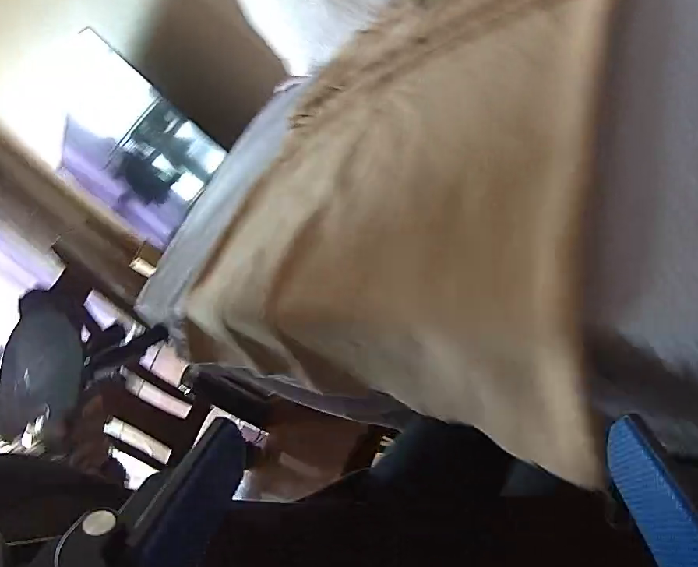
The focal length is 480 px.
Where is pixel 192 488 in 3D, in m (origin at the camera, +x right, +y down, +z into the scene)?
(-0.033, 0.041, 0.089)

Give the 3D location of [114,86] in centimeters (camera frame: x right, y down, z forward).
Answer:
(-71.8, -57.4, 122.4)

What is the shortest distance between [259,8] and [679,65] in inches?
26.83

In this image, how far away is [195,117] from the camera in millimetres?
1292

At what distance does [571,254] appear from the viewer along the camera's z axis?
0.536 ft

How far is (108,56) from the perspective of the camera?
114.8cm

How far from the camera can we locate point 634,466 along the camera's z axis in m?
0.091

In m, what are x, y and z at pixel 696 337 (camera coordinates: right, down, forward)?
(0.102, 0.016, 0.115)

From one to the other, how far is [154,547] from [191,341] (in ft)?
1.364

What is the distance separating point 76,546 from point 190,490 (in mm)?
29

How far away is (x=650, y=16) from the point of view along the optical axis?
0.204 m

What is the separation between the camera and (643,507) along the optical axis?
8.4 centimetres

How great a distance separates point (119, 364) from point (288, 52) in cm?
54.1

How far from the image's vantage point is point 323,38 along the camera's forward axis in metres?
0.630

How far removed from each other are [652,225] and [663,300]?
0.111ft

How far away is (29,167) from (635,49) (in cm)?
369.1

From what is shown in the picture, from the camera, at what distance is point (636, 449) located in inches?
3.55

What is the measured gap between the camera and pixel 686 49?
0.564 feet
